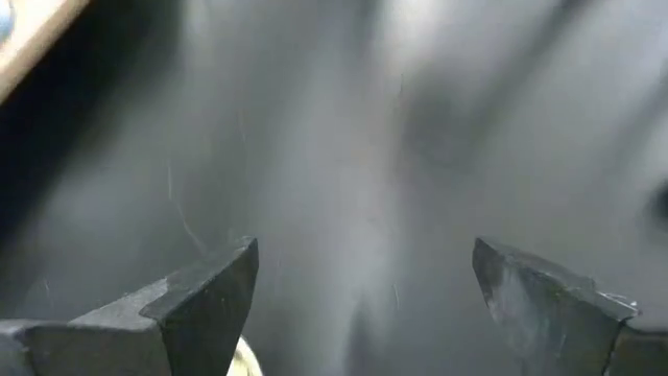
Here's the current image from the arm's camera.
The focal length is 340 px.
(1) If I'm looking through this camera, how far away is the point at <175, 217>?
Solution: 221 mm
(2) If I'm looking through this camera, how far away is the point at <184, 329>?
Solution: 64 mm
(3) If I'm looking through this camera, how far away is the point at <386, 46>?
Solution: 300 mm
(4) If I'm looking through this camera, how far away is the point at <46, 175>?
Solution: 223 mm
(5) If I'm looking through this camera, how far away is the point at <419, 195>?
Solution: 246 mm
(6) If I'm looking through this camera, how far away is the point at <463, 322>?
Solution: 215 mm
